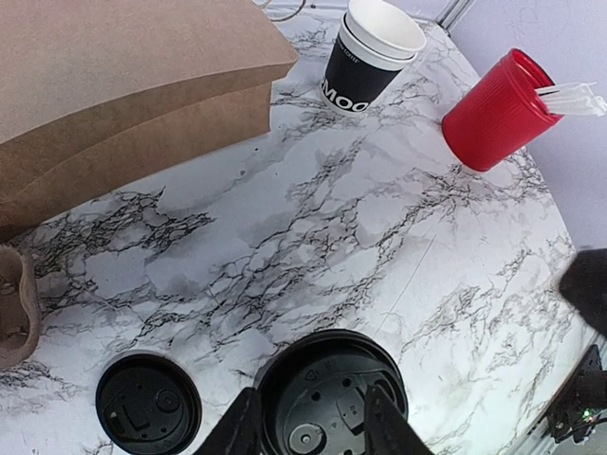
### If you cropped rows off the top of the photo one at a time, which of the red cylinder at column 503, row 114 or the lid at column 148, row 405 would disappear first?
the red cylinder

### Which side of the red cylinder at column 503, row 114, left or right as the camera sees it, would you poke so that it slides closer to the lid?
right

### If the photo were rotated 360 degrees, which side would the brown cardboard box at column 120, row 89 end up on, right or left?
left

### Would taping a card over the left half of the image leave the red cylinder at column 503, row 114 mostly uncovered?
yes

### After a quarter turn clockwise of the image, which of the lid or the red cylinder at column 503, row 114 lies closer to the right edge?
the red cylinder

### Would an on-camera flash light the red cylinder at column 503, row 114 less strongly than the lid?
yes

